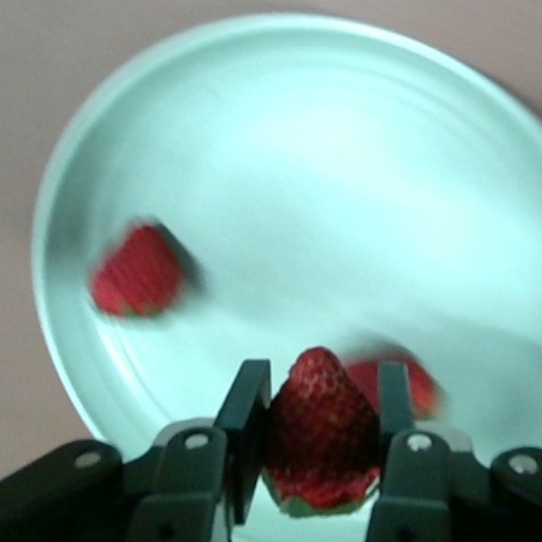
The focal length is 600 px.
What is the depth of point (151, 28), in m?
0.211
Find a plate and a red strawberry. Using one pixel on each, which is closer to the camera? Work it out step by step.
Plate: at (356, 168), depth ≈ 20.4 cm
Red strawberry: at (320, 435), depth ≈ 13.4 cm
Compare the depths: 13.4 < 20.4
Answer: red strawberry
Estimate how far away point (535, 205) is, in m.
0.188
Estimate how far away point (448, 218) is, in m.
0.202
